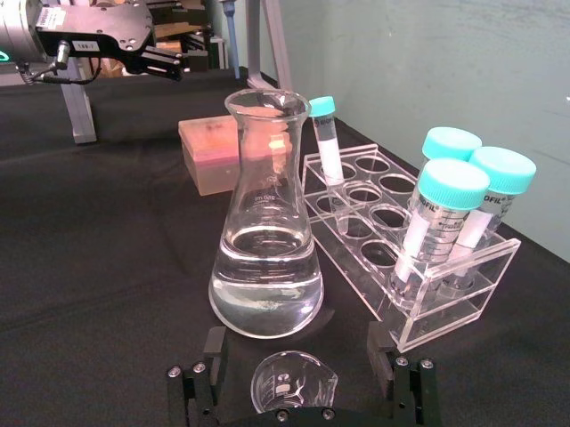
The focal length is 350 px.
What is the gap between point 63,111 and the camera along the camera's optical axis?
21.47 inches

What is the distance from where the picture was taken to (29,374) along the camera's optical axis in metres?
0.21

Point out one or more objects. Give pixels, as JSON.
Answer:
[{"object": "small beaker", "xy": [293, 383]}]

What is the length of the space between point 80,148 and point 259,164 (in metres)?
0.37

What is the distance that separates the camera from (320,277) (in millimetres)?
247

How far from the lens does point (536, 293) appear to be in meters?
0.28

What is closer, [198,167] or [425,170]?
[425,170]

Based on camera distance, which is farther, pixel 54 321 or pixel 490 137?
pixel 490 137

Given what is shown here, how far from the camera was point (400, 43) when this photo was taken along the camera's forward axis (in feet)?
2.42

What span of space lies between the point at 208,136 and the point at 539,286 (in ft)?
1.10

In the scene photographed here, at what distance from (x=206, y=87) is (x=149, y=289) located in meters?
0.50

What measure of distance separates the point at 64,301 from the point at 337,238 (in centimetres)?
21.1

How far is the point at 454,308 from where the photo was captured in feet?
0.82

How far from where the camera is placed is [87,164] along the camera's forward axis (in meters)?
0.42

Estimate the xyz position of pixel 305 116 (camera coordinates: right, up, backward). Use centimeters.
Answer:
(1.1, 4.7, -16.9)

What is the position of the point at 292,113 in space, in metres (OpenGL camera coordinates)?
(0.005, 0.054, -0.186)

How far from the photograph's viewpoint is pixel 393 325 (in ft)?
0.79

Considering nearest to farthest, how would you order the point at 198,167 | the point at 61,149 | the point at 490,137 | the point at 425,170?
the point at 425,170 < the point at 198,167 < the point at 61,149 < the point at 490,137
